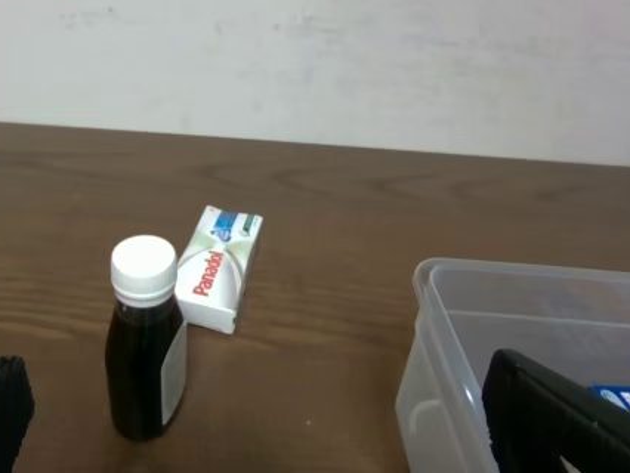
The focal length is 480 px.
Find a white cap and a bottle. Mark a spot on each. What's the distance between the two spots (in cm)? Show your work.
White cap: at (142, 256), depth ≈ 21.8 cm
Bottle: at (145, 346), depth ≈ 22.4 cm
Offset in the image plane ≈ 4.3 cm
Depth offset = 22.4 - 21.8 = 0.6 cm
Distance = sqrt(offset in the image plane^2 + depth offset^2) = sqrt(4.3^2 + 0.6^2) = 4.3 cm
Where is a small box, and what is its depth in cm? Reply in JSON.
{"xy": [215, 266], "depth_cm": 34.6}
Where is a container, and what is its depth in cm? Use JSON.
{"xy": [615, 327], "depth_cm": 26.6}
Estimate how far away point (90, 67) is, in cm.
57.2
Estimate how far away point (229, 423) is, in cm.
27.4
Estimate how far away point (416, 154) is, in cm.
62.4
